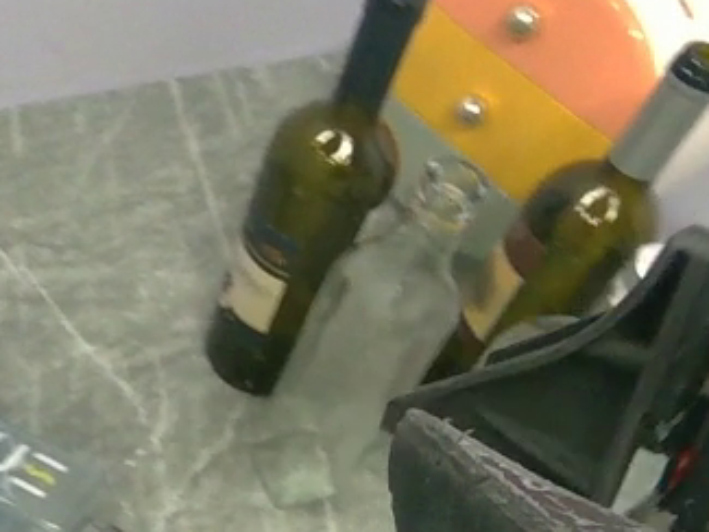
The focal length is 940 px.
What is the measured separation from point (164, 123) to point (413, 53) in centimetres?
21.7

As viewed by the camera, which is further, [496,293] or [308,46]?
[308,46]

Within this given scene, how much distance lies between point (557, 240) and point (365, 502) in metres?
0.201

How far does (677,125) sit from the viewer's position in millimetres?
516

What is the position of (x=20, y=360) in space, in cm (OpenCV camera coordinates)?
(-22.0, 6.3, 59.4)

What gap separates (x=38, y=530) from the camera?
442 mm

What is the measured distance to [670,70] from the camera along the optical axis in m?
0.506

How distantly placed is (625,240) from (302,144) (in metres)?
0.187

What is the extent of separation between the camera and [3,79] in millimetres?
734

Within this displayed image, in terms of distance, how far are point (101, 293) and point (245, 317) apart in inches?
5.07

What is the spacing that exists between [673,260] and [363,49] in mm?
253

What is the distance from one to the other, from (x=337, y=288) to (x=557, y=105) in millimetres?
246

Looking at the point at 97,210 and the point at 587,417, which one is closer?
the point at 587,417

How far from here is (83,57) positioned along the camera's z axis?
76.7cm

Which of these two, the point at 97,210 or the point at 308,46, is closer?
the point at 97,210

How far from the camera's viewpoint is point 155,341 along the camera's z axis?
2.108ft

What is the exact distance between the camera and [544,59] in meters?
0.661

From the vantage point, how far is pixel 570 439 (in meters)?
0.295

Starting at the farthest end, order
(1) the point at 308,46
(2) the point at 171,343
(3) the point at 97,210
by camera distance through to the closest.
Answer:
(1) the point at 308,46 → (3) the point at 97,210 → (2) the point at 171,343

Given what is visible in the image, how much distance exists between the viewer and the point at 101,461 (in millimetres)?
566

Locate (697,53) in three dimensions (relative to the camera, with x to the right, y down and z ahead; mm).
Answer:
(160, -102, 505)

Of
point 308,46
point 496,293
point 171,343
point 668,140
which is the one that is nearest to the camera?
point 668,140

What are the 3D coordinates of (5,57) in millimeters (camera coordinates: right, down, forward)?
(-277, -167, 719)
